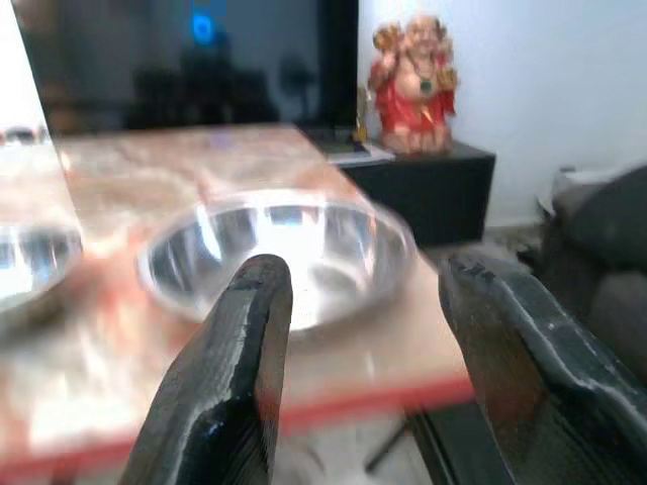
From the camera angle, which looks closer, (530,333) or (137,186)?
(530,333)

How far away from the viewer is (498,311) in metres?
0.07

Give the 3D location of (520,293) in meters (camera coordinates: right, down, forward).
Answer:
(0.034, 0.010, 0.071)

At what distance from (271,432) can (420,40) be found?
4.928 ft

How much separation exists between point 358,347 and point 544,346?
175 mm

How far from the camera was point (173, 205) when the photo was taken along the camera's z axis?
457mm

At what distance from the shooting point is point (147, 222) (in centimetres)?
40.6

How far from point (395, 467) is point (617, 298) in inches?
24.19

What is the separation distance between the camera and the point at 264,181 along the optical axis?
1.770 feet

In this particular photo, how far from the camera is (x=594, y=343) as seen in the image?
62 mm

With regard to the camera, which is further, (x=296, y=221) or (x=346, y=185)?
(x=346, y=185)

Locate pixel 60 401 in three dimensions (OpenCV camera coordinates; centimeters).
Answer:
(-13.0, 8.1, 20.3)

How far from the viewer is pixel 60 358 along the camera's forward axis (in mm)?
231

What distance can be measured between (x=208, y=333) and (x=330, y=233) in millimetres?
246

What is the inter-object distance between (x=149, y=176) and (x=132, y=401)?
0.44 m

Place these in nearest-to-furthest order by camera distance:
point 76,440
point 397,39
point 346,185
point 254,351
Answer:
point 254,351 < point 76,440 < point 346,185 < point 397,39

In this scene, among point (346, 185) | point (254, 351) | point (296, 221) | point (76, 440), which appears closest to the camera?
point (254, 351)

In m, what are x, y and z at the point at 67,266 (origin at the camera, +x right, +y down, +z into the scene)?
(-0.158, 0.018, 0.253)

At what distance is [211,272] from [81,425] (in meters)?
0.12

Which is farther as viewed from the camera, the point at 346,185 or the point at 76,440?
the point at 346,185

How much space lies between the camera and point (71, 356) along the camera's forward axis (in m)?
0.23

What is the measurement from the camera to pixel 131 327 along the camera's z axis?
25.4 cm

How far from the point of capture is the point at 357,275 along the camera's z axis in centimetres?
28.0
